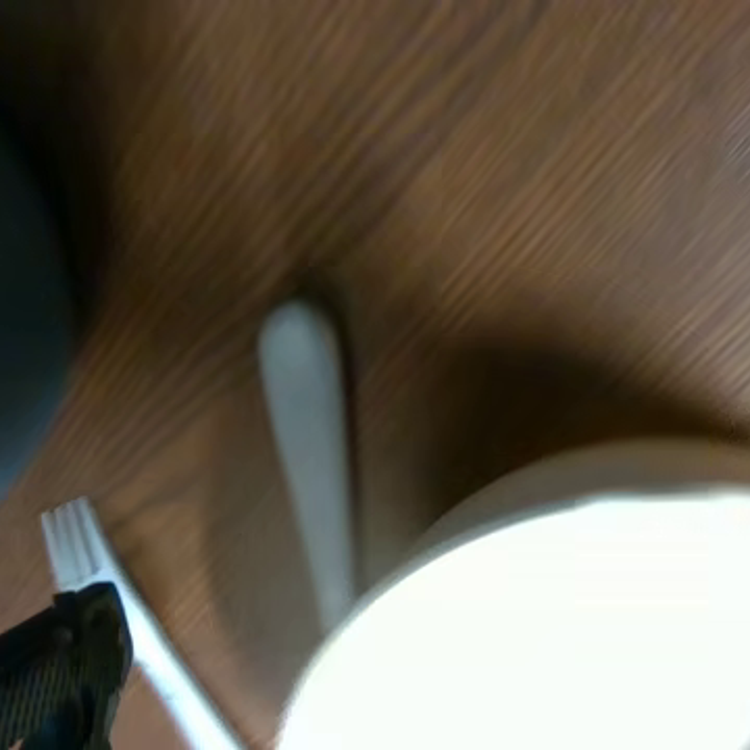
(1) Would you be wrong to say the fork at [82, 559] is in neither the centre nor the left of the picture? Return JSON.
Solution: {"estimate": "yes"}
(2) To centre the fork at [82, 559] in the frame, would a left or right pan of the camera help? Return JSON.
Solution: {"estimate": "left"}
